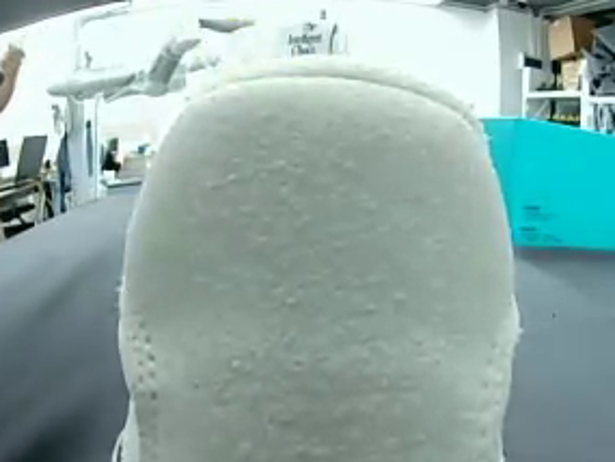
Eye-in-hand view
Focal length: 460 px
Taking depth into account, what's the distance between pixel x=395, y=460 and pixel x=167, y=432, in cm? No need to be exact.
3 cm
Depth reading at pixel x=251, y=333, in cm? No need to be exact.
6 cm
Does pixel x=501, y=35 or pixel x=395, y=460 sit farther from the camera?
pixel x=501, y=35
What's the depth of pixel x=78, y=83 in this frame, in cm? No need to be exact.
178 cm
